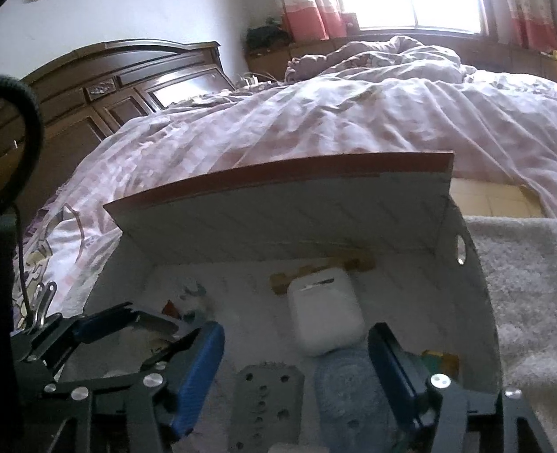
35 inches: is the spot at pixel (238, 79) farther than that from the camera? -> Yes
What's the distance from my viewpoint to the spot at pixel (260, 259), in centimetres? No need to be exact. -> 22 centimetres
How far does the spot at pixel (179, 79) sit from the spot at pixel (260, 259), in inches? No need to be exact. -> 59 inches
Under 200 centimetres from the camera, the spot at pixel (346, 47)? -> Yes
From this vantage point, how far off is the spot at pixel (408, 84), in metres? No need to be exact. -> 0.40 metres
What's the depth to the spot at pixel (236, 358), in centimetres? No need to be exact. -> 17 centimetres
